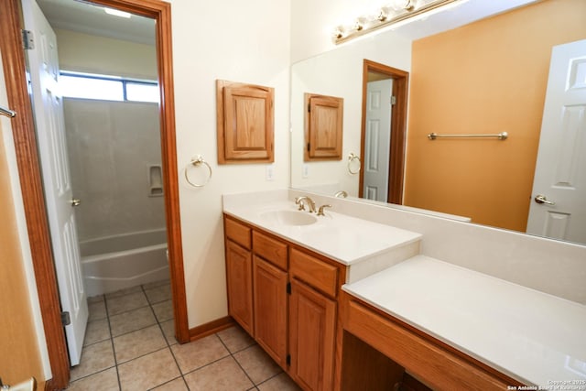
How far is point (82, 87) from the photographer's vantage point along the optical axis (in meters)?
2.82

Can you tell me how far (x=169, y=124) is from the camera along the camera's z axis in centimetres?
170

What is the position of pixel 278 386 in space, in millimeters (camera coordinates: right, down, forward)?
(-79, 1069, 1572)

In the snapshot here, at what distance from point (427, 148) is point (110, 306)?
2.66m

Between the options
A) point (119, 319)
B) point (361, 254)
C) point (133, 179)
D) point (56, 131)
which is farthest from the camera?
point (133, 179)

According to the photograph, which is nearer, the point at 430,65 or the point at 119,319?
the point at 430,65

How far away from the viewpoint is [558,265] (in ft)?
3.33

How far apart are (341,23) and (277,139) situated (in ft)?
2.86

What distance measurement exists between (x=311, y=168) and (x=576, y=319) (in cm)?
157

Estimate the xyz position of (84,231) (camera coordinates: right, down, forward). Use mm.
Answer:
(-2217, 380, 2996)

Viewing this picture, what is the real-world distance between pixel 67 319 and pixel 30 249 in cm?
50

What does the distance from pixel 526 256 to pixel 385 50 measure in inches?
47.2

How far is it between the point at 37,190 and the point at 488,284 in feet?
6.88

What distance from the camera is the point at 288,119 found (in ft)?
7.21

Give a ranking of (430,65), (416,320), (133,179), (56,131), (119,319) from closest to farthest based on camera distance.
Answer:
(416,320) → (430,65) → (56,131) → (119,319) → (133,179)

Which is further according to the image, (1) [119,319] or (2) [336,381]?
(1) [119,319]

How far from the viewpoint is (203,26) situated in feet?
5.74

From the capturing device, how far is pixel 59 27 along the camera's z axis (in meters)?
2.56

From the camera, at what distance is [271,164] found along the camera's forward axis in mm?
2168

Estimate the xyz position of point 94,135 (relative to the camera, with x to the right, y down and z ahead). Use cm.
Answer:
(-206, -63, 292)

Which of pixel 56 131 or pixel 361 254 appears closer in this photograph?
pixel 361 254

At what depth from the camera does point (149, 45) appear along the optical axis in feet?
9.91

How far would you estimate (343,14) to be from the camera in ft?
5.68
